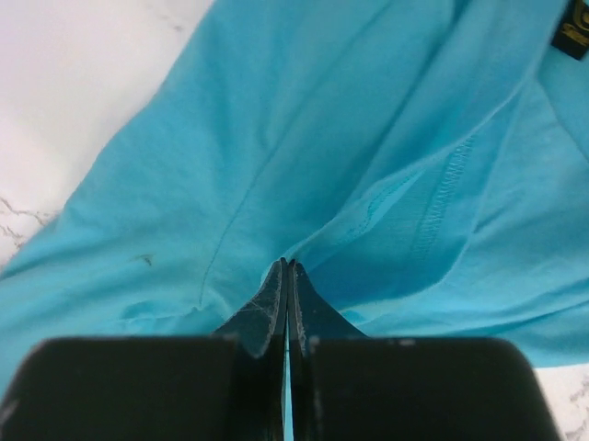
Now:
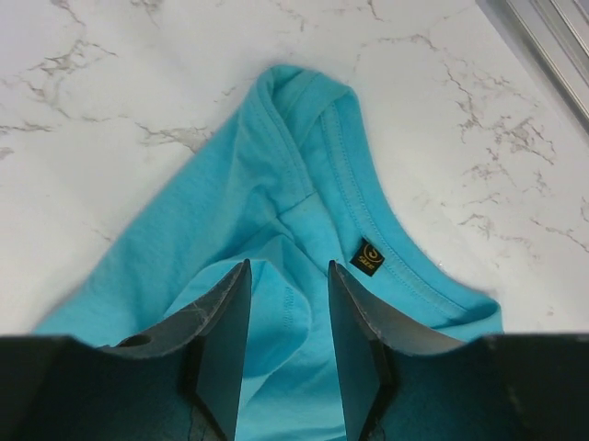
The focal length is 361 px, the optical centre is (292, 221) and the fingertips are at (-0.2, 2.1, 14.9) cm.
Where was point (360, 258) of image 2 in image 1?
[566, 29]
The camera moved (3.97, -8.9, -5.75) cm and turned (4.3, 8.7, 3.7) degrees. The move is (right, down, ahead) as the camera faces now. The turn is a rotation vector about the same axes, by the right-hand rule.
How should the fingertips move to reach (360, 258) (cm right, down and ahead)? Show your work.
Same point in image 1: (566, 29)
Lens distortion: small
With the camera's turn undone = (566, 29) rotated by (-4.3, -8.7, -3.7) degrees = (470, 64)
Parallax in y = 64 - 258 = -194 px
Pixels from centre = 64 - 221 = -157 px
Depth = (focal length * move down - pixels from centre * move ahead) / parallax = (361 * (-8.9) - (-157) * (-5.75)) / (-194) = (-3212.9 - 902.75) / (-194) = -4115.65 / (-194) = 21.2 cm
Right of the camera = (x - centre x) * depth / focal length = (360 - 292) * 21.2 / 361 = 4.0 cm
Down from the camera = (y - centre y) * depth / focal length = (258 - 221) * 21.2 / 361 = 2.2 cm
From the fingertips = (right, down, depth) - fingertips = (4.0, 2.2, 21.2) - (-0.2, 2.1, 14.9) = (4.2, 0.1, 6.3) cm
Would closing now pinch that exact spot? no
